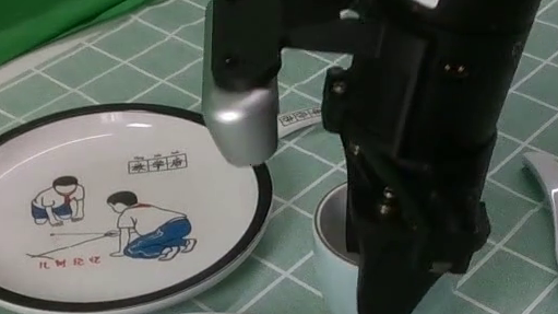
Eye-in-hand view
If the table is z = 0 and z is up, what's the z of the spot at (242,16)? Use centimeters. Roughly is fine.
Roughly 19 cm
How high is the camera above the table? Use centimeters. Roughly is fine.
Roughly 37 cm
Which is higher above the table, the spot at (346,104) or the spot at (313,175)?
The spot at (346,104)
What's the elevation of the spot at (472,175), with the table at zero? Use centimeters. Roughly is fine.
Roughly 14 cm
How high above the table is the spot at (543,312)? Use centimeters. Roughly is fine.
Roughly 0 cm
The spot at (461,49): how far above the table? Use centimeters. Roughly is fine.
Roughly 19 cm
